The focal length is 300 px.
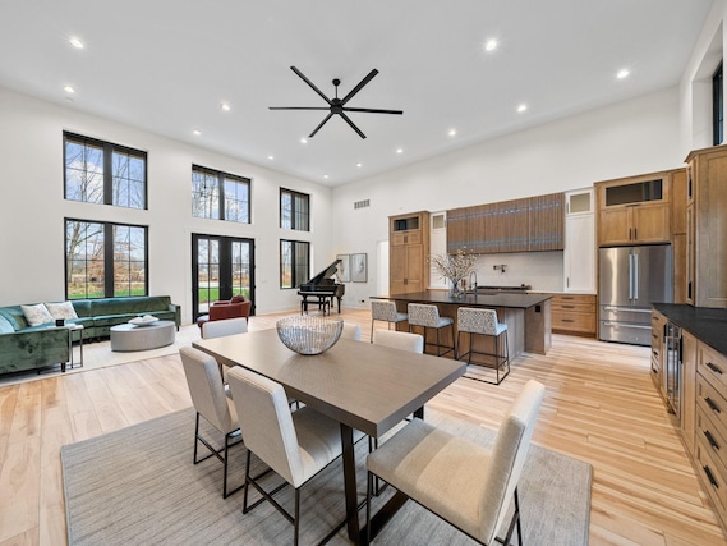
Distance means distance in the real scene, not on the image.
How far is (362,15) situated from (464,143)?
180 inches

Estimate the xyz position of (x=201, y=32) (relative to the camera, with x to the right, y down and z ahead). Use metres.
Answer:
(-2.07, -3.06, 3.74)

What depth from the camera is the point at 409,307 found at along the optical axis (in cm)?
398

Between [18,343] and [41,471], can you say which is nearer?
[41,471]

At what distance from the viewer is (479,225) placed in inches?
276

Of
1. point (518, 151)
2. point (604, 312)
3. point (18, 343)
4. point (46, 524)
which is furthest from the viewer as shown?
point (518, 151)

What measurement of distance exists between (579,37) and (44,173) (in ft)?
28.9

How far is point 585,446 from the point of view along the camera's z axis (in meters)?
2.23

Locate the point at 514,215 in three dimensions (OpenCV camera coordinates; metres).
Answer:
(3.26, -1.25, 6.52)

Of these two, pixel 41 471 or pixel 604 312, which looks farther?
pixel 604 312

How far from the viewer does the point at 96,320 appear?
17.2 feet

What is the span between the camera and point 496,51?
418 centimetres

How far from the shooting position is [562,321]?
580cm

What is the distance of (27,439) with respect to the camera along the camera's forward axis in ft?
7.45

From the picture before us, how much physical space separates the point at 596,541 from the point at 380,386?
4.18 ft

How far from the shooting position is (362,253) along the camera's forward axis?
988cm

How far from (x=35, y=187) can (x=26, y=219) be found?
596mm

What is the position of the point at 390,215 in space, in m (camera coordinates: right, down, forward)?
(0.81, -1.75, 9.05)

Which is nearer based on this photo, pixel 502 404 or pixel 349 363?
pixel 349 363

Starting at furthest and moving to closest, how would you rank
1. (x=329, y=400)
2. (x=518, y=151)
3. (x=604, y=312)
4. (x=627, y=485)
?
1. (x=518, y=151)
2. (x=604, y=312)
3. (x=627, y=485)
4. (x=329, y=400)

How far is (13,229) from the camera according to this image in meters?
4.95

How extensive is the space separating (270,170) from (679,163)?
8.99 m

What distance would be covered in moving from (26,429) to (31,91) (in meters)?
5.85
